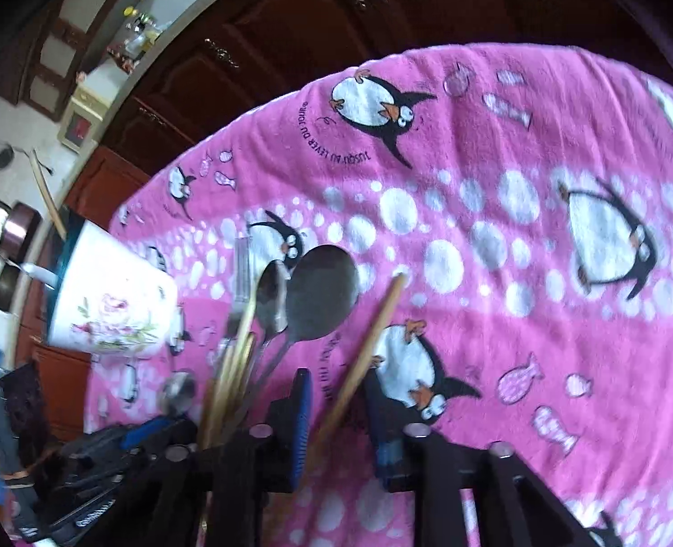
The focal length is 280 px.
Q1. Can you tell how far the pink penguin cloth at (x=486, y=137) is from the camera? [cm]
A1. Approx. 10.6 centimeters.

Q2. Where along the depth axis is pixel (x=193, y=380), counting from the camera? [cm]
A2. Approx. 17.1 centimeters.

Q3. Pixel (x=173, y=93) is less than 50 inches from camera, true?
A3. Yes.

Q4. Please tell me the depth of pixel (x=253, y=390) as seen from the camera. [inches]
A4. Approx. 5.6 inches.

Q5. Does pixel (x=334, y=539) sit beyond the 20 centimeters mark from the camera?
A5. No.

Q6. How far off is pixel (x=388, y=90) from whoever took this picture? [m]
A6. Approx. 0.122 meters.

